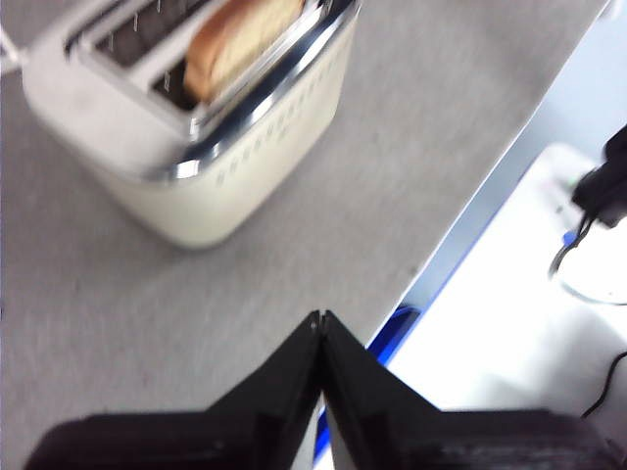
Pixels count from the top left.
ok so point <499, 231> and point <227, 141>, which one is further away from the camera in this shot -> Point <499, 231>
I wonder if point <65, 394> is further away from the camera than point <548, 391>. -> No
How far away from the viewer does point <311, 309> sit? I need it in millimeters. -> Approximately 446 millimeters
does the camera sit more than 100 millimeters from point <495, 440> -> No
